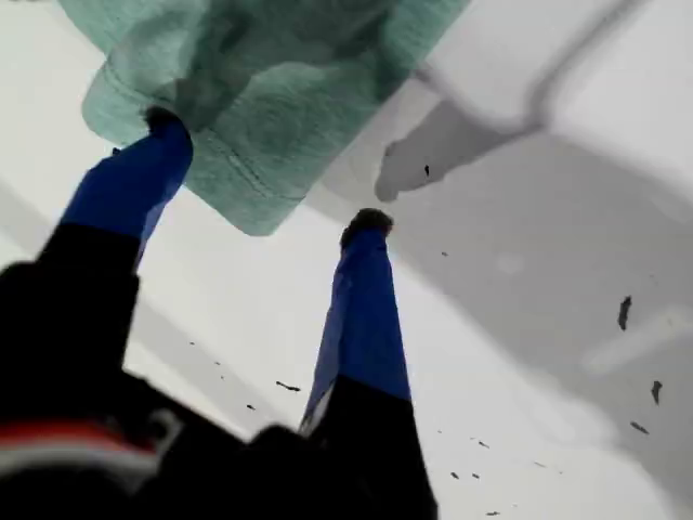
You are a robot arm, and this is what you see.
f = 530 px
How far off is the spot at <690, 460> from whoever took this picture?
1. 14.3 in
2. 6.5 in
Answer:
2.
